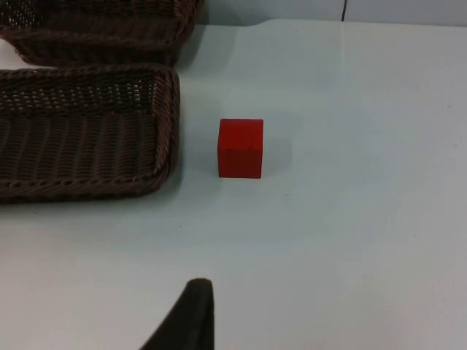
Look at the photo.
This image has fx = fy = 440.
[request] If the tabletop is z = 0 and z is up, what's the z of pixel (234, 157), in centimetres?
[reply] 3.6 cm
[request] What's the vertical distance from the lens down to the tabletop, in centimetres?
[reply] 38.0 cm
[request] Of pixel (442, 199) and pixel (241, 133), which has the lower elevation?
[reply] pixel (442, 199)
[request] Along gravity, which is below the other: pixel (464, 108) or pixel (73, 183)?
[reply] pixel (464, 108)
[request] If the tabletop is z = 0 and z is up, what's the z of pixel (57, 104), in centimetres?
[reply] 2.2 cm
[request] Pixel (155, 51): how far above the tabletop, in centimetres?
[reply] 5.4 cm
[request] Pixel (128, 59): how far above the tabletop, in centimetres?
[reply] 3.7 cm
